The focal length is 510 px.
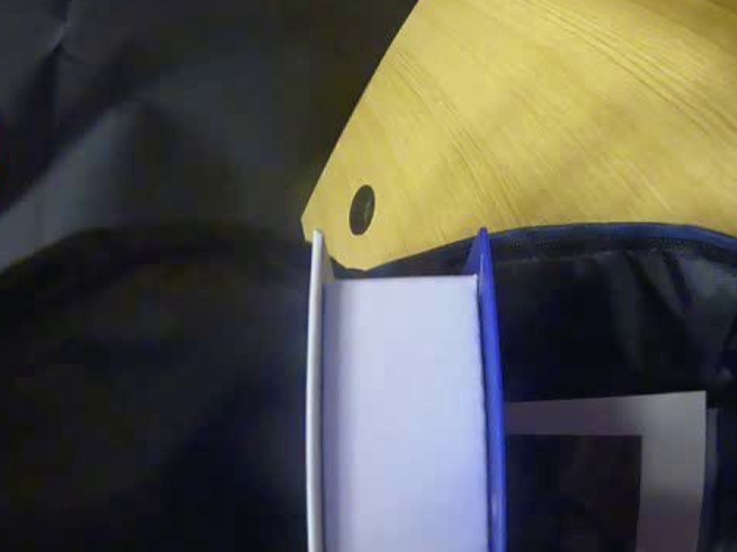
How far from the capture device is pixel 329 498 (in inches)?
3.74

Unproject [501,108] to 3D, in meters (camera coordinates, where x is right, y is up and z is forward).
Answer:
(0.092, 0.139, 0.336)

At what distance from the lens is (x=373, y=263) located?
485 millimetres

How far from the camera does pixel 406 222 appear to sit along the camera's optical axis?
1.433 feet

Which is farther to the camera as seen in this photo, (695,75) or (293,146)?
(293,146)

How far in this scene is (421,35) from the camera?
44.8cm

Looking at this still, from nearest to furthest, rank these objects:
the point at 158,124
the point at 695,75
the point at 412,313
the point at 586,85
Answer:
1. the point at 412,313
2. the point at 695,75
3. the point at 586,85
4. the point at 158,124

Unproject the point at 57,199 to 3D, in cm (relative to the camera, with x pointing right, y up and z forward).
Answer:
(-33.9, 11.1, 47.7)

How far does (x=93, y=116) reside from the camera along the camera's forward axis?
1.383 feet

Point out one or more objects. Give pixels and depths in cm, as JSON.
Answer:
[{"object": "book", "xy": [404, 540], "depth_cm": 8.8}]

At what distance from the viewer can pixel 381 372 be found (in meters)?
0.109

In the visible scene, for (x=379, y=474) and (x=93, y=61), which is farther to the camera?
(x=93, y=61)

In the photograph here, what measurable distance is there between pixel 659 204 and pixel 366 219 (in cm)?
32.6

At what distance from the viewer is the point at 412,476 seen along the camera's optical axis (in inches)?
3.75

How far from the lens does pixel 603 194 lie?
249mm

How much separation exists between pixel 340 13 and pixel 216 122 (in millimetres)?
180

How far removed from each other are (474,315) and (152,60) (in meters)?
0.437

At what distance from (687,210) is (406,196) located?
271 mm
